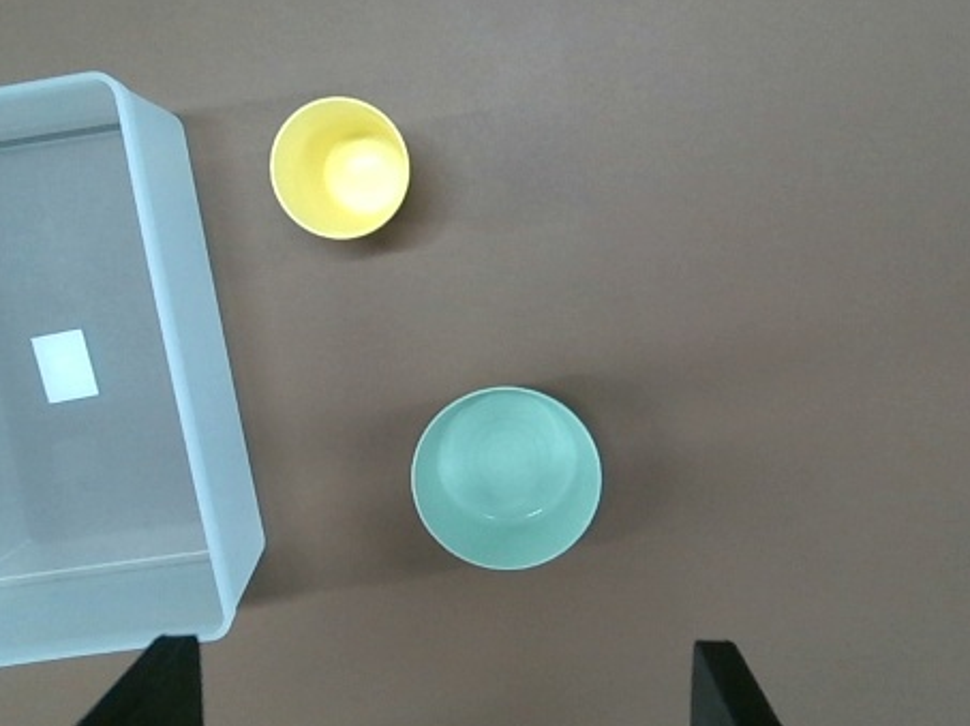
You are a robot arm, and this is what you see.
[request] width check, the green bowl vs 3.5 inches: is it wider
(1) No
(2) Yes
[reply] 2
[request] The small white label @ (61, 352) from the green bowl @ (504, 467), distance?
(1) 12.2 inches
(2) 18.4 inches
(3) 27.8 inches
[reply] 1
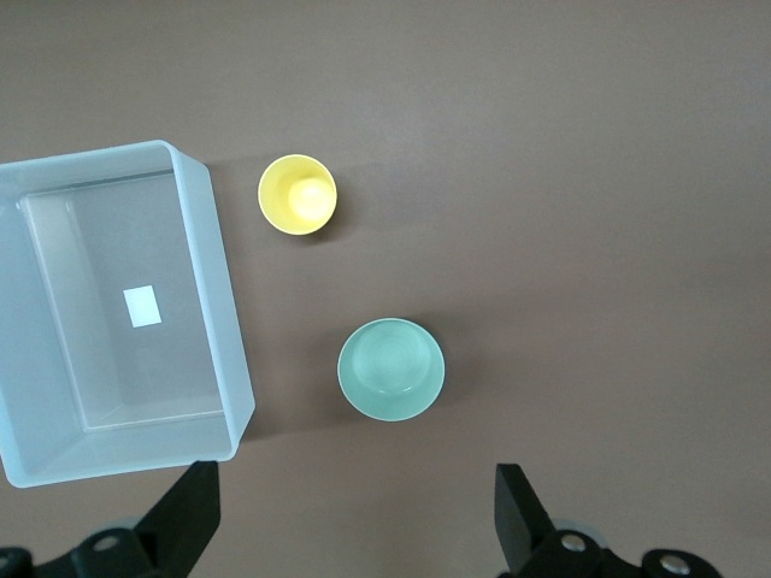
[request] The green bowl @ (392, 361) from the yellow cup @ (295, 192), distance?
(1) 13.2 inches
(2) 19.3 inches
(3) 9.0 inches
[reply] 3
